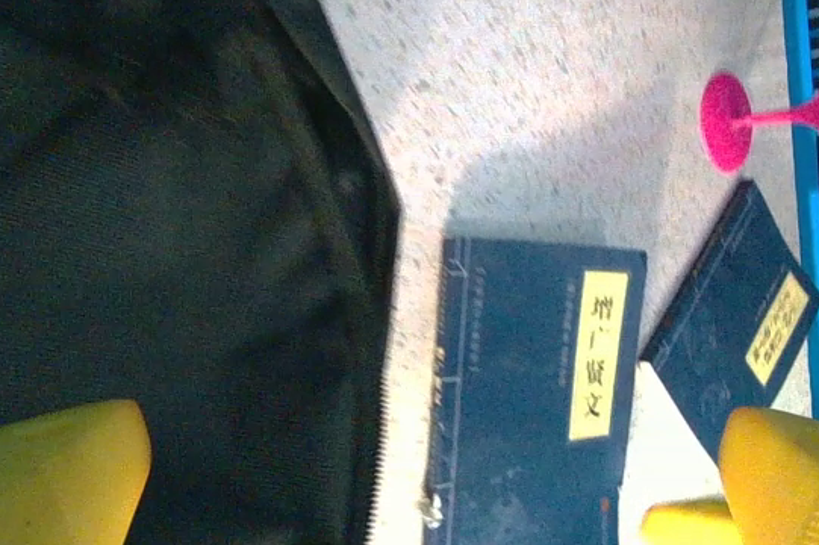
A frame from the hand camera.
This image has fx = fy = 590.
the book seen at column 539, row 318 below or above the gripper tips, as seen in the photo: above
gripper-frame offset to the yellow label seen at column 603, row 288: right 9 centimetres, then down 11 centimetres, then forward 21 centimetres
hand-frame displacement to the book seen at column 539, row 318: right 5 centimetres, then down 11 centimetres, then forward 18 centimetres
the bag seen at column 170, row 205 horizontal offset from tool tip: left 7 centimetres
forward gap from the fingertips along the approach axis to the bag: 7 centimetres
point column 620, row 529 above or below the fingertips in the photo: below
